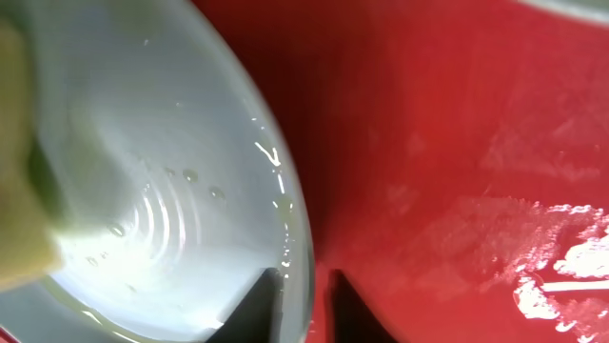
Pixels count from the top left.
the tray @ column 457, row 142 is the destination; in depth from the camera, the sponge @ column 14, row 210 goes closer
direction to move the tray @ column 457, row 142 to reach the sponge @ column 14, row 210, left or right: left
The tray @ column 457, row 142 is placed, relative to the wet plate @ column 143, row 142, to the right in this shot.
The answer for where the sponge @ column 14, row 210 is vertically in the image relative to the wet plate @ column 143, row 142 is down.
